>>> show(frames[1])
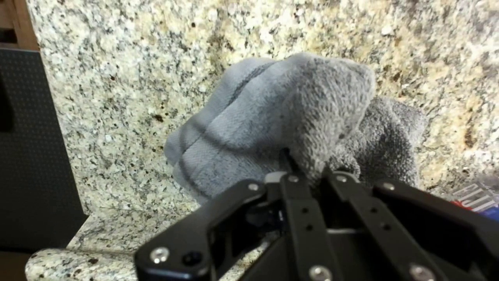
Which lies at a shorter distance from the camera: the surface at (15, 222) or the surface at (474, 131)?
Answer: surface at (474, 131)
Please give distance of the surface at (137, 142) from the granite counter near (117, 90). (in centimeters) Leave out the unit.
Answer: 7.3
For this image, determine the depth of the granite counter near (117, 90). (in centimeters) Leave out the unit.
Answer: 33.9
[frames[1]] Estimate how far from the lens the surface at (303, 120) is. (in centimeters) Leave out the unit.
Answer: 14.4
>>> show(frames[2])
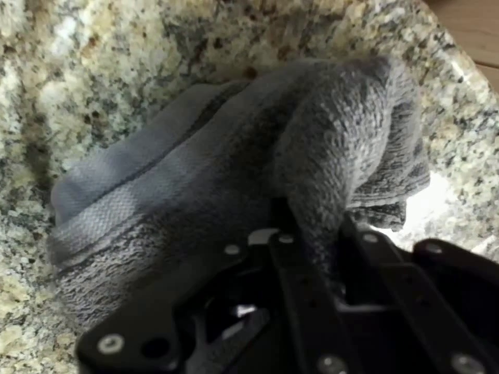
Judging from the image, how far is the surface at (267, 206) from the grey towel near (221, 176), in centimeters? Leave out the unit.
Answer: 2.5
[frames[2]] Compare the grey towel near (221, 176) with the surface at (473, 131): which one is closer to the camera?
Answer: grey towel near (221, 176)
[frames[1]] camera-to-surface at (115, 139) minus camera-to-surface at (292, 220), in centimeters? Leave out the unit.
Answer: 28.0
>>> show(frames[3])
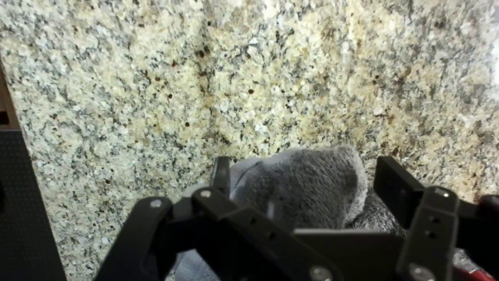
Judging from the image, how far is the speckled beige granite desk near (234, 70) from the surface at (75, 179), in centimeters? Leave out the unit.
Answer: 21.6
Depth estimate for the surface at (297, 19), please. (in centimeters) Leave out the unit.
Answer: 26.6
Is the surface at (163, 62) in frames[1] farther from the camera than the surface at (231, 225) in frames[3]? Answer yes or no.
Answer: yes
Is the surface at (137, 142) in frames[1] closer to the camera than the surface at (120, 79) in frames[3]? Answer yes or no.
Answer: no
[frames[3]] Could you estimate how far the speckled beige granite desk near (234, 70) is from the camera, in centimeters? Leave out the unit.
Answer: 28.1
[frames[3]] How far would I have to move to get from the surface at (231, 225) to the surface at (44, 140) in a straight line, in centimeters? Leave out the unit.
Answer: 30.3
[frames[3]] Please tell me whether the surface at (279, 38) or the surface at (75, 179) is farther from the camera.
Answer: surface at (75, 179)
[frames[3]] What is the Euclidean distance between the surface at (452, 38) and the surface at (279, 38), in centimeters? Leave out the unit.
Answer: 16.6
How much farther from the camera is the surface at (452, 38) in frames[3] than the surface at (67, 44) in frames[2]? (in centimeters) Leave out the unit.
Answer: 8.1
